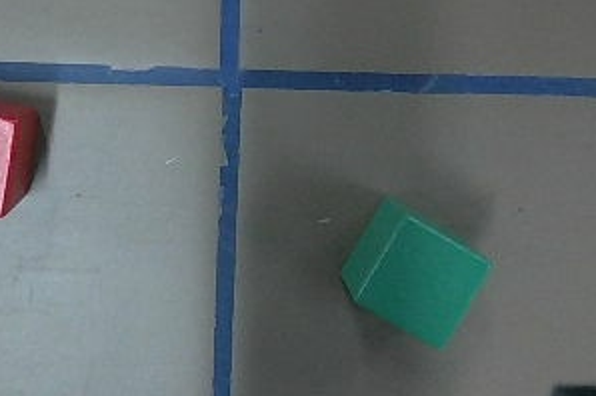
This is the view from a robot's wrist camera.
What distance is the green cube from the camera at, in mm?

443 millimetres

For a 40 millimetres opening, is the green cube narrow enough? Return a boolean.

false

